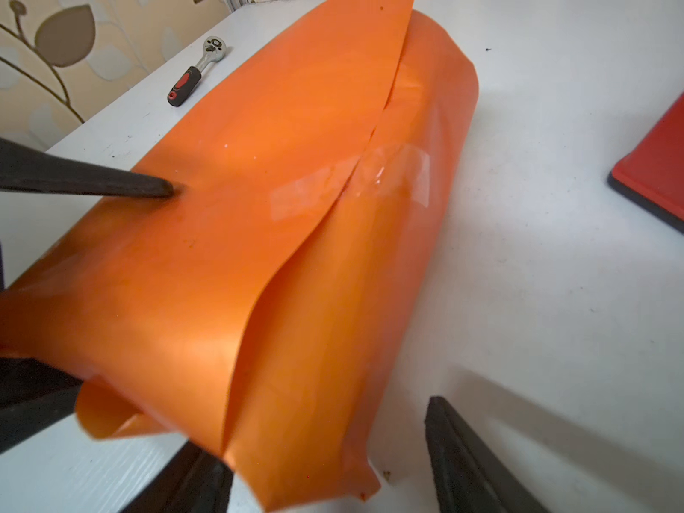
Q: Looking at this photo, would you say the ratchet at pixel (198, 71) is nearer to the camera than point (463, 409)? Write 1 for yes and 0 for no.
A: 0
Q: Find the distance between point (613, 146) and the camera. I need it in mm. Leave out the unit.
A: 163
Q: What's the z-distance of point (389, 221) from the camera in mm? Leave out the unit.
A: 90
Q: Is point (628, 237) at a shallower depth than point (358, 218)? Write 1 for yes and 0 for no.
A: 0
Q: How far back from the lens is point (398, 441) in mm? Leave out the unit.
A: 117
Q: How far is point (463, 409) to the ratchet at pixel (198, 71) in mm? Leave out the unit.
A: 475
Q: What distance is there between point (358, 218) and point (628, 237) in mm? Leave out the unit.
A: 136
